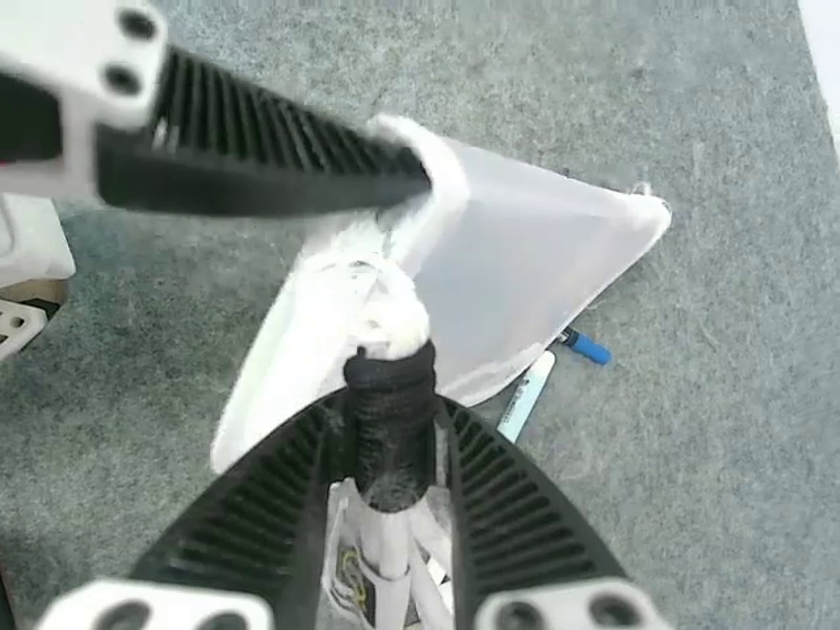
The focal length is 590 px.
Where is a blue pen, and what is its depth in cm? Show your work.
Position in the image: (587, 351)
Opposite edges: (563, 333), (610, 361)
Span in pixels = sqrt((610 - 563)^2 + (361 - 333)^2) = 55 px
Real span ≈ 3.5 cm
Depth = focal length * real span / span in pixels = 590 * 3.5 / 55 = 37.5 cm
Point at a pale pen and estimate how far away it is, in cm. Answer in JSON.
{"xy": [526, 391], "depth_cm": 34.2}
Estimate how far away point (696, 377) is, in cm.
37.7
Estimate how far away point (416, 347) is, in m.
0.128
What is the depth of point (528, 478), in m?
0.105
